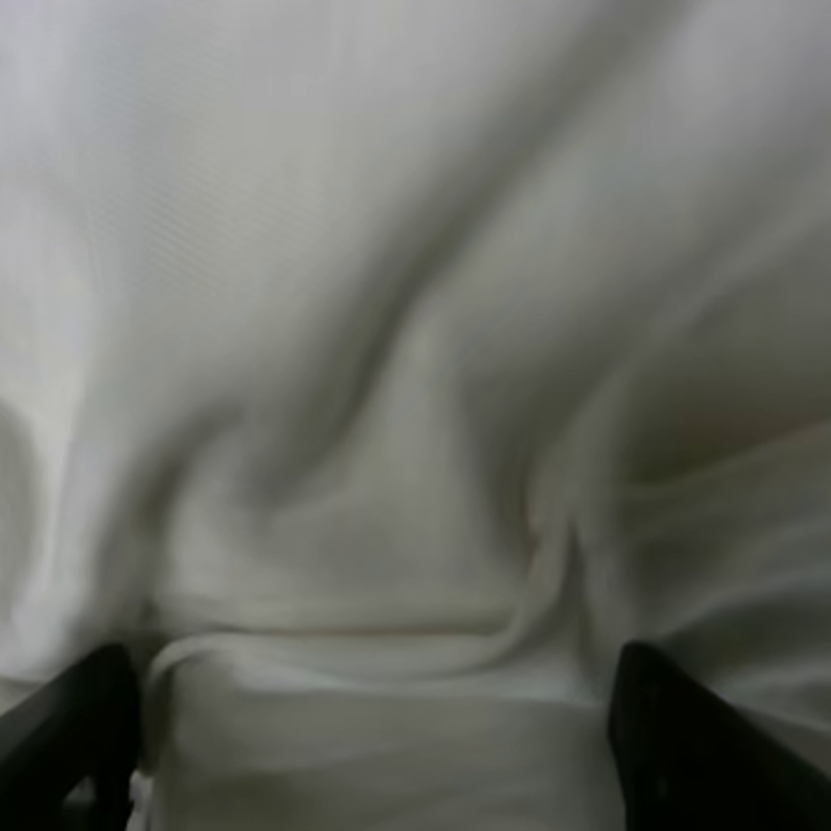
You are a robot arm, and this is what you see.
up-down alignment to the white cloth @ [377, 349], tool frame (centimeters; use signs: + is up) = 4.0
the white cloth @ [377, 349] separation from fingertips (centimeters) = 4.2
